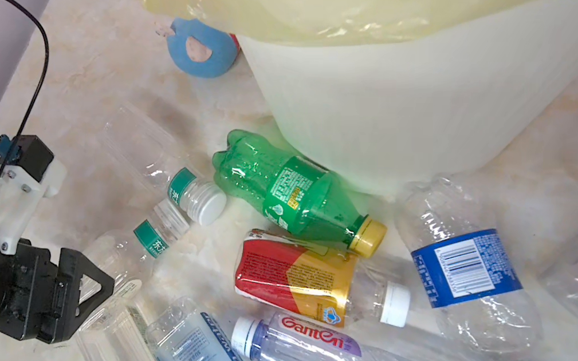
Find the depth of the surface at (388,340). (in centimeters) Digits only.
35
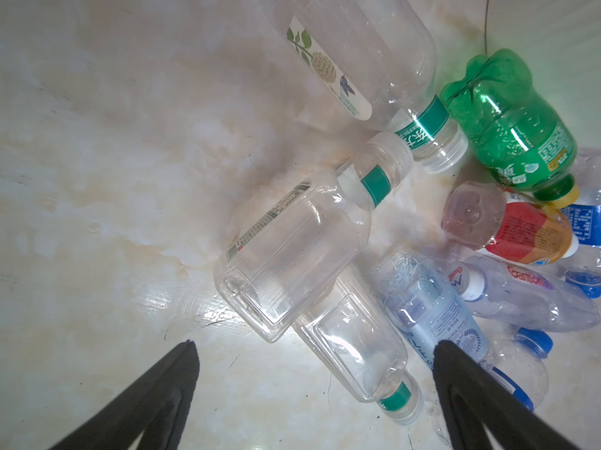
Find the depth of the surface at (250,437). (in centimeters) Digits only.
25
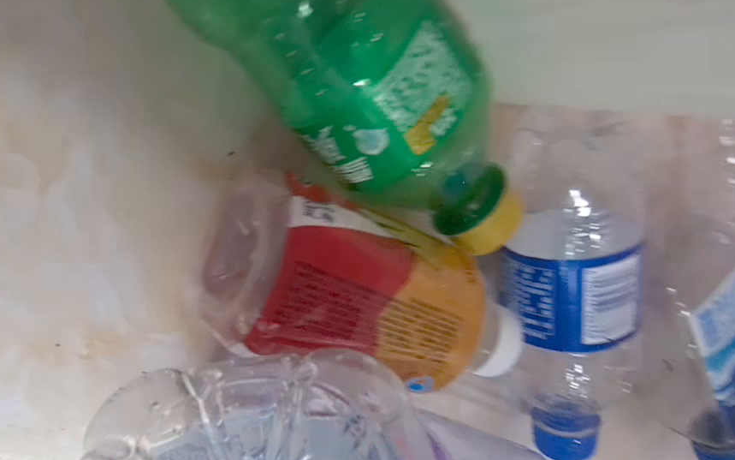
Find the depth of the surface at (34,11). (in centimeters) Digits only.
17
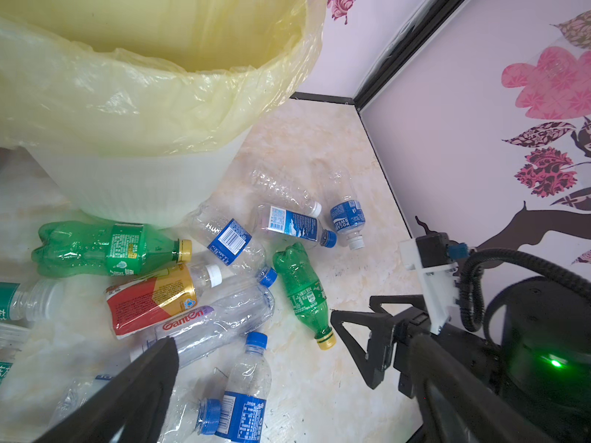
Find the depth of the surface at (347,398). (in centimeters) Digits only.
43
